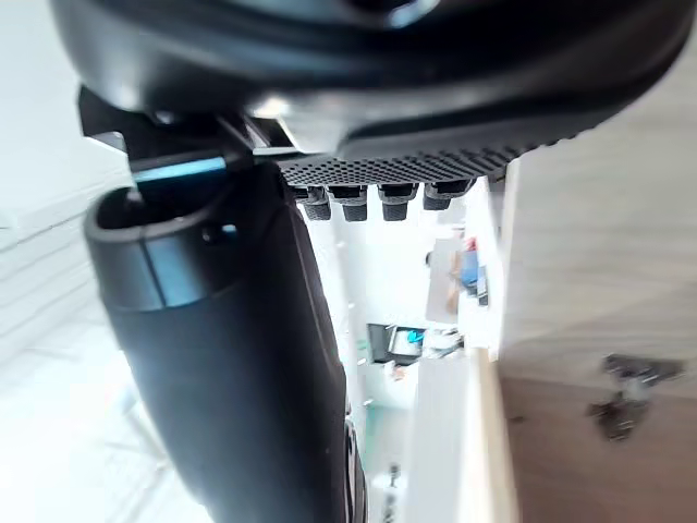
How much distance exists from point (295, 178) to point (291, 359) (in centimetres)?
4.6

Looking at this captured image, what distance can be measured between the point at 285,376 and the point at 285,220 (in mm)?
29

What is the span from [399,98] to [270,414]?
5.7 cm

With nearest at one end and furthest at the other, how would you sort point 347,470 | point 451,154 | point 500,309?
point 451,154 → point 347,470 → point 500,309

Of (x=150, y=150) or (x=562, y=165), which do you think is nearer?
(x=150, y=150)

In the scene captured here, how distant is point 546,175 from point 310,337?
189 millimetres

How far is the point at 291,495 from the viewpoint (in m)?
0.070

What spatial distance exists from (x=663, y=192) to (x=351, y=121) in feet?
0.716

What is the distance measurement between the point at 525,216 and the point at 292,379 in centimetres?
19.8

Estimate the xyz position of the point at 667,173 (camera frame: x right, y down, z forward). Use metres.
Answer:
(0.170, -0.051, 0.178)

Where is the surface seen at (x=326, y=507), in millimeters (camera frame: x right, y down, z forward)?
(-7, 58, 79)

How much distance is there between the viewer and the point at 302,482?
0.231 ft

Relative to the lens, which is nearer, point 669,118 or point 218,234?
point 218,234

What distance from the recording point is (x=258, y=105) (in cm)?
4.7

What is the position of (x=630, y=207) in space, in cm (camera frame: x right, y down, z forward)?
(16.0, -3.5, 19.2)

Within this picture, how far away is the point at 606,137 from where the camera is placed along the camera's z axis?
17.7 centimetres

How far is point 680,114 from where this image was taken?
0.164 m

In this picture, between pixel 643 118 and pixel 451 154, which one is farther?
pixel 643 118

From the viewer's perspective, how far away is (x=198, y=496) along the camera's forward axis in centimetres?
6.9

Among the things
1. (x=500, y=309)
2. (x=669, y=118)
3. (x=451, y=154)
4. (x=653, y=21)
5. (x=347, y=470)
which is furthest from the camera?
(x=500, y=309)

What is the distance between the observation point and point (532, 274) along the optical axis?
0.751 feet

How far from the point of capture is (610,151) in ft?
0.591

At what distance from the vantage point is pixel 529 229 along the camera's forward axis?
0.701 ft
